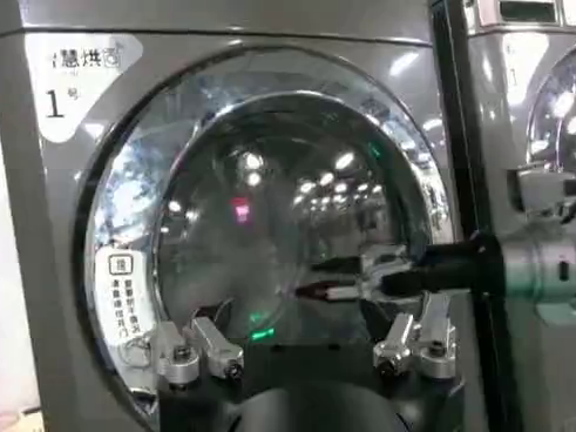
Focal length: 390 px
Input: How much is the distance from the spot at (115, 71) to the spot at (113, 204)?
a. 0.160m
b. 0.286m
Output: a
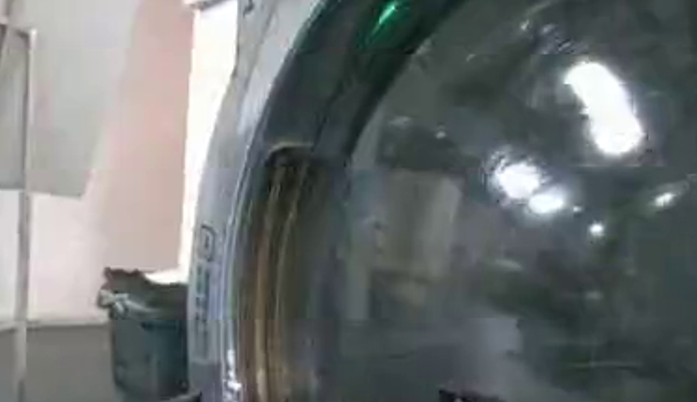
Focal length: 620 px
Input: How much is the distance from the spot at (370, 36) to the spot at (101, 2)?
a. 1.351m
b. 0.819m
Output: a
